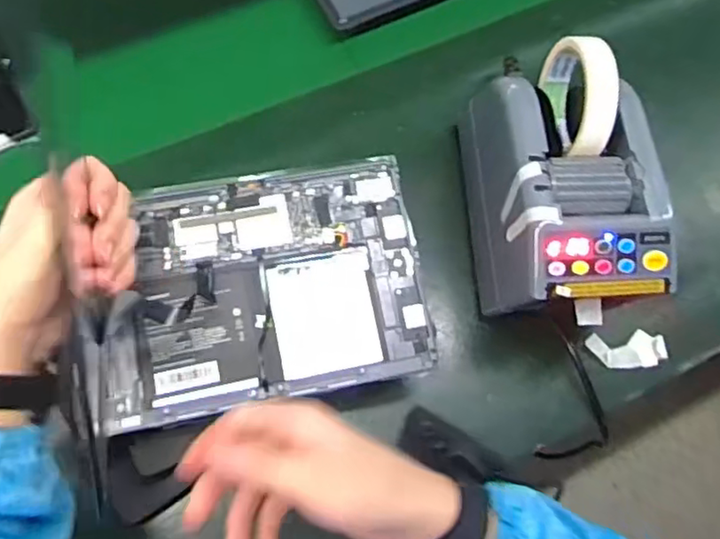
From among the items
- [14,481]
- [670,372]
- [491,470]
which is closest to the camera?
[14,481]

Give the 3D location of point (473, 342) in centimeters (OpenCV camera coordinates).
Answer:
(9.9, 6.4, 55.2)

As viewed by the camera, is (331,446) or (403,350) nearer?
(331,446)

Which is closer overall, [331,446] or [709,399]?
[331,446]

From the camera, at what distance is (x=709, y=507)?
4.024 ft

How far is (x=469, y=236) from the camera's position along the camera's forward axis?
573 mm

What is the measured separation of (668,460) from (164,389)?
1.144 meters

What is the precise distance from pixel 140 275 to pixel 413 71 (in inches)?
13.28

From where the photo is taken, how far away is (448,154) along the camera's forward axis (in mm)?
597

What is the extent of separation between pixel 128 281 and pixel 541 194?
11.26 inches

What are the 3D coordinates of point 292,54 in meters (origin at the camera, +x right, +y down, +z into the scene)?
(-0.070, -0.221, 0.645)

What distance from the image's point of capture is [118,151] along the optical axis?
61.8 centimetres

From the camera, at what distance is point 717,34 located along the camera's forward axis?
2.420 ft

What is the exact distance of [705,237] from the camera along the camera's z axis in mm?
671

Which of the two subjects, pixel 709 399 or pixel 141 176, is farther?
pixel 709 399

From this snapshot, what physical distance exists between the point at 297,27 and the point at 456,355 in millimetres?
366

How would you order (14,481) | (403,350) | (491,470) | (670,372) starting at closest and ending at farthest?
1. (14,481)
2. (491,470)
3. (403,350)
4. (670,372)

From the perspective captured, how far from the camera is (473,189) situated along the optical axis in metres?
0.558

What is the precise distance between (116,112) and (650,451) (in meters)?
1.156

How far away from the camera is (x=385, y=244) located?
0.489m

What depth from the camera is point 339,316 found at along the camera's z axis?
1.910 ft

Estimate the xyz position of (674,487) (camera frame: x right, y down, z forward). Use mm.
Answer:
(623, 432, 1245)

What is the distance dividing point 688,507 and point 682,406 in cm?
19.9
